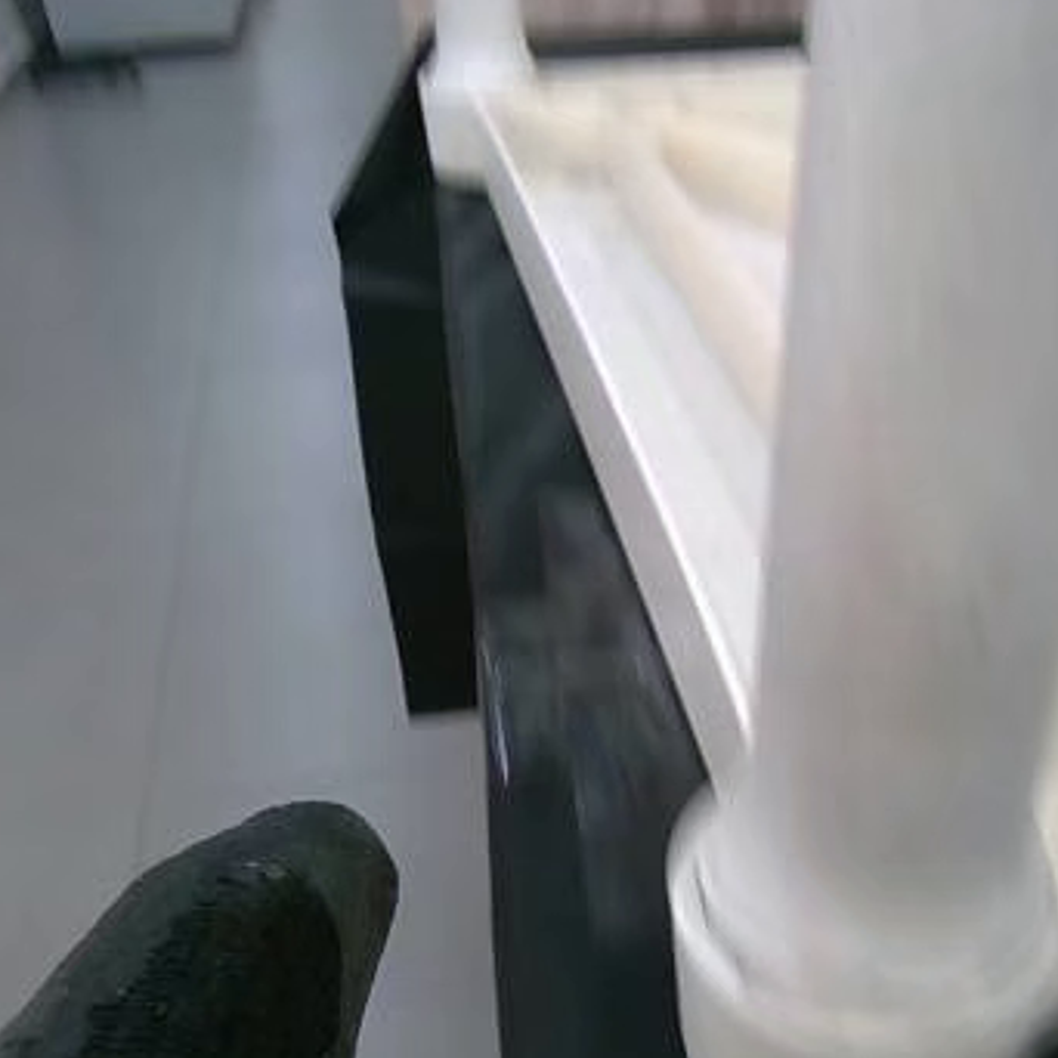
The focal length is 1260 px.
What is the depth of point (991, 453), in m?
0.12
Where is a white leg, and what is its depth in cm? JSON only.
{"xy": [490, 69], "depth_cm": 50.2}
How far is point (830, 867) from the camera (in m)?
0.15
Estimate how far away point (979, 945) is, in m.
0.16
